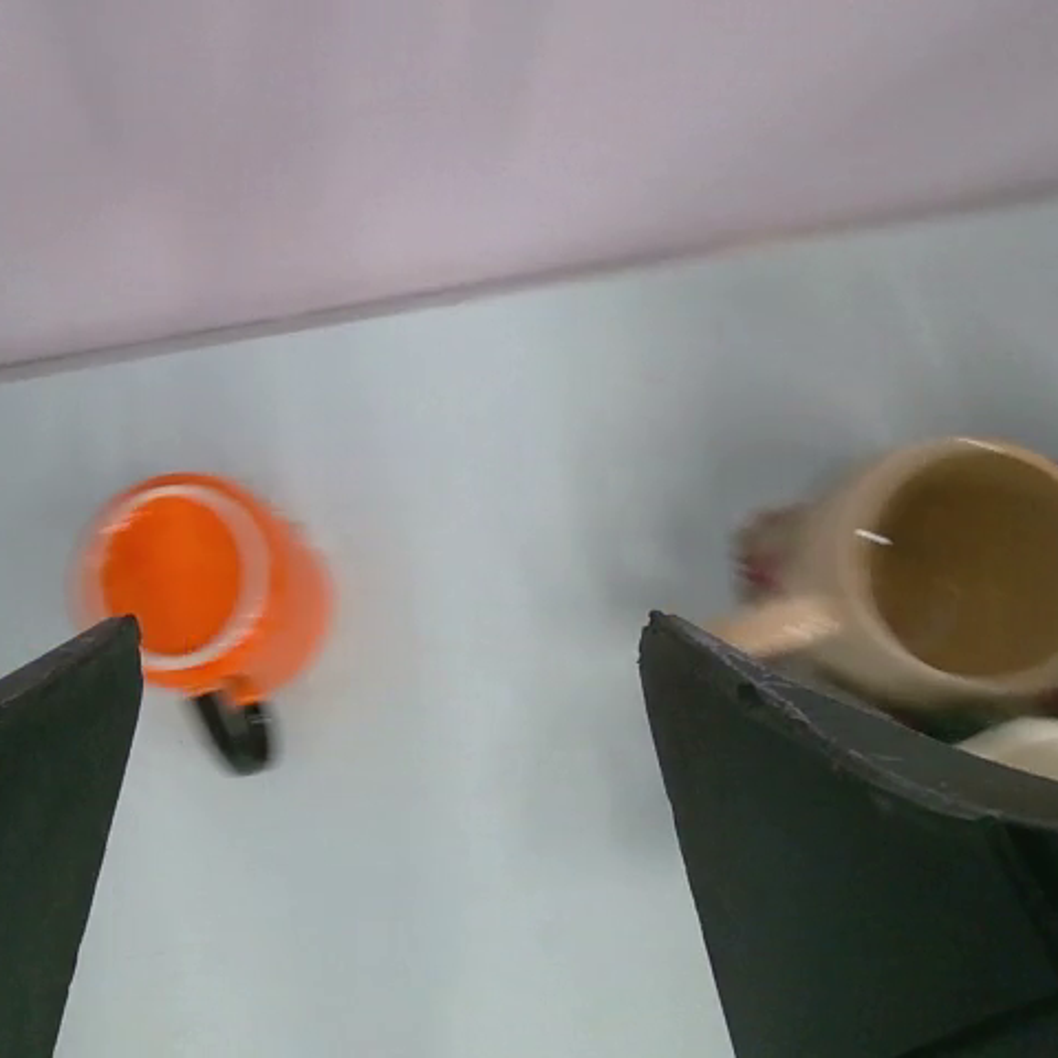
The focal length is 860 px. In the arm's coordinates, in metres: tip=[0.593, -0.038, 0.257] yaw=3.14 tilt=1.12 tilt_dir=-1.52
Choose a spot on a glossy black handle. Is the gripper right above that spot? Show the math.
Glossy black handle: at (241, 728)
Where the gripper would land: (465, 701)
Offset right in the image ≈ -0.089 m
Offset up in the image ≈ -0.011 m
Image right, in the arm's axes = (cos(yaw), sin(yaw)) = (cos(3.14), sin(3.14)) = (-1.000, 0.002)
Image up, in the arm's axes = (-sin(yaw), cos(yaw)) = (-0.002, -1.000)
Move = offset right × image right + offset up × image up = -0.089 × (-1.000, 0.002) + (-0.011) × (-0.002, -1.000) = (0.089, 0.011) m
New position = tip + move = (0.593, -0.038) + (0.089, 0.011) = (0.682, -0.027) m
Length of the move = √(0.089² + 0.011²) = 0.090 m
Lined up (within 0.02 m)? 0.090 ≥ 0.02, so no
